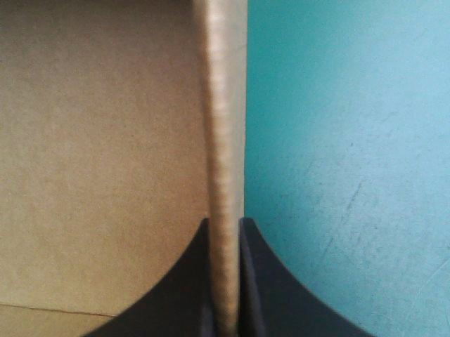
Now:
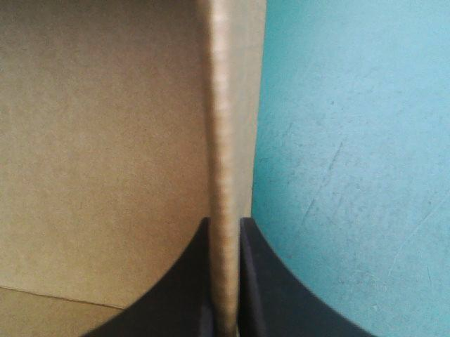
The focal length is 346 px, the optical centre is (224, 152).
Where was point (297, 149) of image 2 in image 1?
[316, 187]
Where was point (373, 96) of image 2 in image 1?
[391, 140]
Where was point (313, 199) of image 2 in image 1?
[332, 237]
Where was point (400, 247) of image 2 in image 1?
[418, 290]
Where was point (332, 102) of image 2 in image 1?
[351, 144]
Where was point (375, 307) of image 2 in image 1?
out of view
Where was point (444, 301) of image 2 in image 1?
out of view
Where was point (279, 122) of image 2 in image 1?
[300, 161]
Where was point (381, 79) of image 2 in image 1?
[400, 124]
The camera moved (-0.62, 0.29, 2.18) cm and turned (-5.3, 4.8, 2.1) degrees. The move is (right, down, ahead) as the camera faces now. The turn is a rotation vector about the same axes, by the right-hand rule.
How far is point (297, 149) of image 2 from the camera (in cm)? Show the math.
In image 1: (316, 187)
Lens distortion: small
Corrected for the turn = (316, 187) rotated by (5.3, -4.8, -2.1) degrees = (286, 152)
Disparity in x = 286 − 297 = -11 px
Pixels from centre = 286 − 224 = 62 px
Depth = (focal length × move right − pixels from centre × move ahead) / disparity = (346 × (-0.62) − 62 × 2.18) / (-11) = (-214.52 − 135.16) / (-11) = -349.68 / (-11) = 31.8 cm
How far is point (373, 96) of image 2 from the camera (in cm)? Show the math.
In image 1: (391, 140)
Lens distortion: small
Corrected for the turn = (391, 140) rotated by (5.3, -4.8, -2.1) degrees = (357, 103)
Disparity in x = 357 − 373 = -16 px
Pixels from centre = 357 − 224 = 133 px
Depth = (focal length × move right − pixels from centre × move ahead) / disparity = (346 × (-0.62) − 133 × 2.18) / (-16) = (-214.52 − 289.94) / (-16) = -504.46 / (-16) = 31.5 cm
